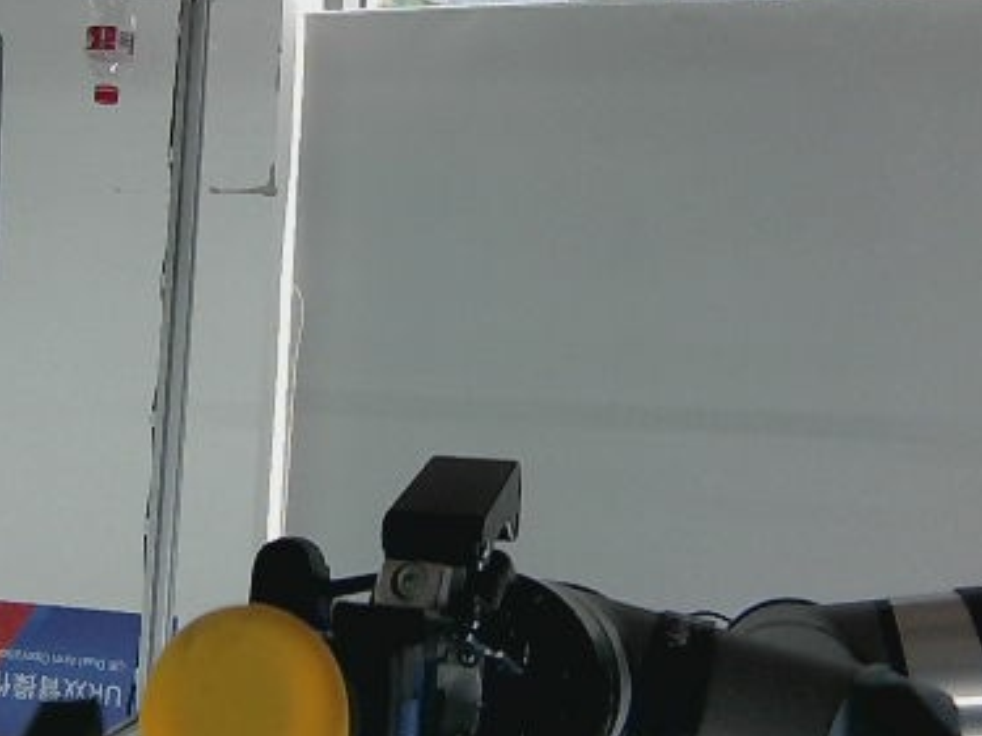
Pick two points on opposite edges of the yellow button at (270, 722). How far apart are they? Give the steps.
Actual span ~ 6.3 cm
Opposite edges: (140, 722), (346, 722)
Span in pixels = 346 - 140 = 206 px
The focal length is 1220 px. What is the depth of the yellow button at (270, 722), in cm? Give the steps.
Distance = focal length * actual span / span in pixels = 1220 * 6.3 / 206 = 37.3 cm
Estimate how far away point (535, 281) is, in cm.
257.5
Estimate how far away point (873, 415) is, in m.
2.415
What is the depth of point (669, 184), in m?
2.544
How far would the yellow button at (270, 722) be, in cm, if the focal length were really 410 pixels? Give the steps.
Distance = focal length * actual span / span in pixels = 410 * 6.3 / 206 = 12.5 cm
